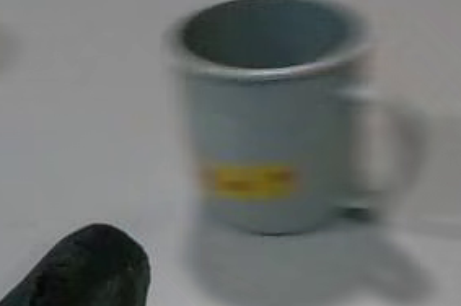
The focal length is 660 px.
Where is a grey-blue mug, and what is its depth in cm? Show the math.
Position in the image: (248, 85)
Opposite edges: (189, 130), (367, 96)
Apparent size = sqrt((367 - 189)**2 + (130 - 96)**2) = 181 px
Actual size ~ 7.0 cm
Distance = focal length * actual size / apparent size = 660 * 7.0 / 181 = 25.5 cm
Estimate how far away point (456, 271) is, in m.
0.258
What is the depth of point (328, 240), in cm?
27.3
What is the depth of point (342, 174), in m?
0.274
